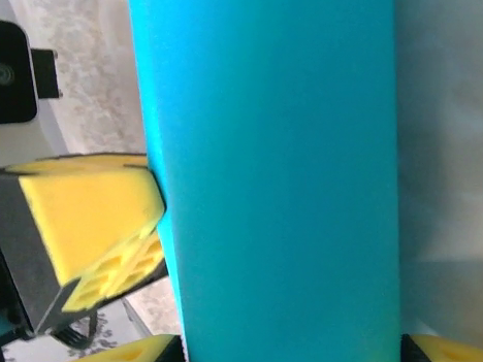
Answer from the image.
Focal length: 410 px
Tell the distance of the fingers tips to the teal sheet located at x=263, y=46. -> 7 cm
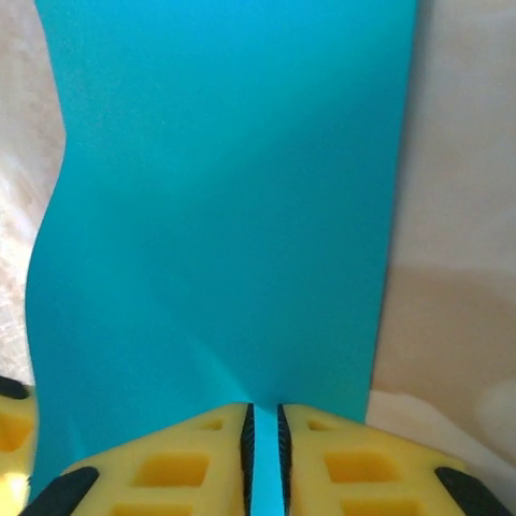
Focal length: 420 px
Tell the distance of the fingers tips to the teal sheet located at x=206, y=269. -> 4 cm
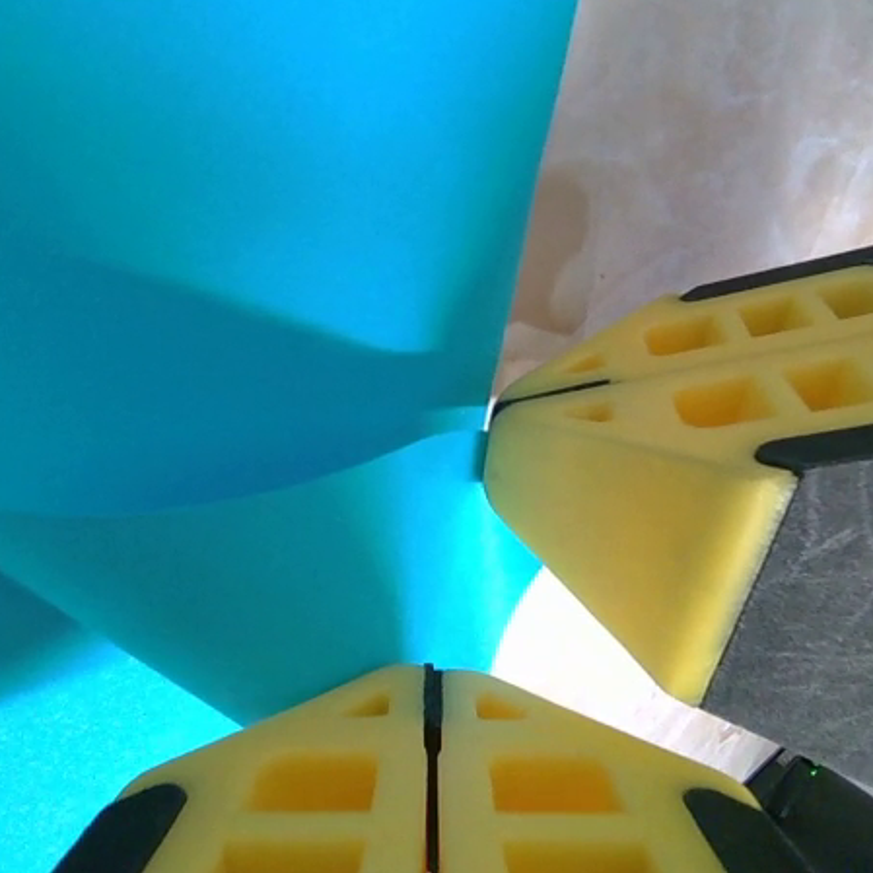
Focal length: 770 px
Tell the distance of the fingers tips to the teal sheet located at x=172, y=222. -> 6 cm
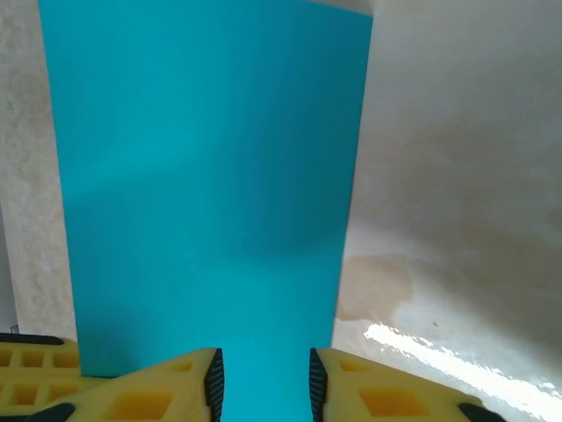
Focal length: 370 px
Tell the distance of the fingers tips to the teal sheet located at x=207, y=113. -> 7 cm
